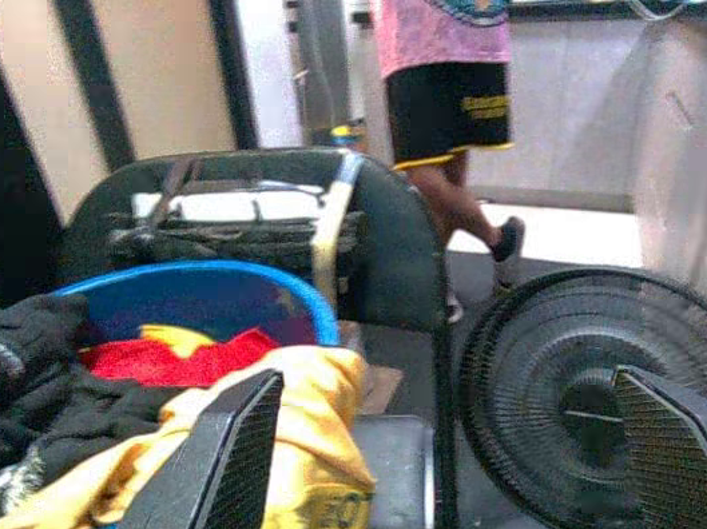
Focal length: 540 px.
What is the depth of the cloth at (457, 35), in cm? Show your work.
Physical span ≈ 29.6 cm
Edge pixels: (377, 39), (506, 34)
Apparent span = sqrt((506 - 377)^2 + (39 - 34)^2) = 129 px
Depth = focal length * physical span / apparent span = 540 * 29.6 / 129 = 123.9 cm
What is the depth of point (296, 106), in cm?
129.1
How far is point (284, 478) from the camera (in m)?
0.265
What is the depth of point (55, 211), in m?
0.585
